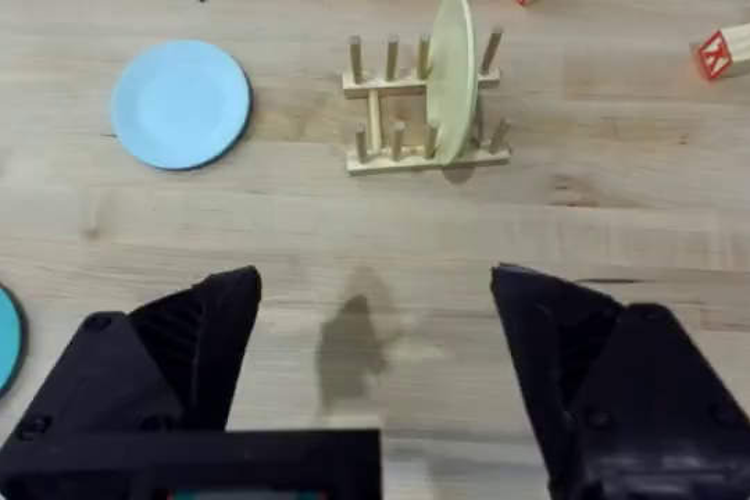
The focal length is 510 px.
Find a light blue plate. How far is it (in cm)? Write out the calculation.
Pixel: (179, 103)
Opposite edges: (111, 104), (249, 104)
Size in pixels = 249 - 111 = 138 px
Physical size: about 11.5 cm
Depth = focal length * physical size / size in pixels = 510 * 11.5 / 138 = 42.5 cm
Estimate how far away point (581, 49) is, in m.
0.425
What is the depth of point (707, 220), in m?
0.393
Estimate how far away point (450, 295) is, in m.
0.388
